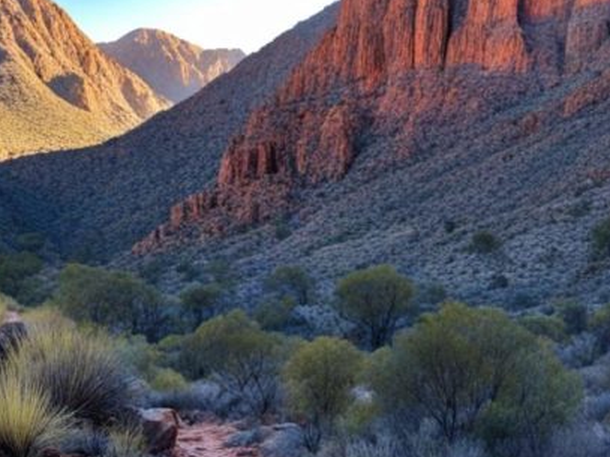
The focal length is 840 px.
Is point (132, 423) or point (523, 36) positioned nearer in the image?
point (132, 423)

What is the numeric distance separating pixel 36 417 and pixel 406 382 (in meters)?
4.96

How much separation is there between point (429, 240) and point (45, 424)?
39459 millimetres

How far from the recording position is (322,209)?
6076 cm

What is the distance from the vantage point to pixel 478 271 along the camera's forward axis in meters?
38.3

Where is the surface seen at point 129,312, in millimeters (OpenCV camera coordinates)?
(-6465, 3088, 30322)

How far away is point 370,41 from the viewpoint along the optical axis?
82114 millimetres

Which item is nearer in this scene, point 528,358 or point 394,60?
point 528,358

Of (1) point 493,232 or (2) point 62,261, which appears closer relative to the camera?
(1) point 493,232

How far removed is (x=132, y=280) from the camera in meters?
31.1

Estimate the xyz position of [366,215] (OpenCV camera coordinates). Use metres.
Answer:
(3.60, -0.78, 55.22)

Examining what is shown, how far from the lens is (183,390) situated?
47.0ft

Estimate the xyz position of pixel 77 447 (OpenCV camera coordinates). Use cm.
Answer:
(-201, 195, 714)

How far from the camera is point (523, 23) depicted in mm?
76460

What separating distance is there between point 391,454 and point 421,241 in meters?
38.0

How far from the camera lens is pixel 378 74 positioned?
8001cm

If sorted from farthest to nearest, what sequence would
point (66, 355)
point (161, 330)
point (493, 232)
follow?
point (493, 232), point (161, 330), point (66, 355)

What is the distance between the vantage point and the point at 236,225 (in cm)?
6364

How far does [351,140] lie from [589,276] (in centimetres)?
3621

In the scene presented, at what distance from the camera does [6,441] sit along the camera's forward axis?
658 cm

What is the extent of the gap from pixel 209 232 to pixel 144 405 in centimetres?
5178

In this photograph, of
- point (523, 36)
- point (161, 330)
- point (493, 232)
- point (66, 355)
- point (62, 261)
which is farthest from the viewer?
point (523, 36)

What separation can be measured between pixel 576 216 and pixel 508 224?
11.0 ft
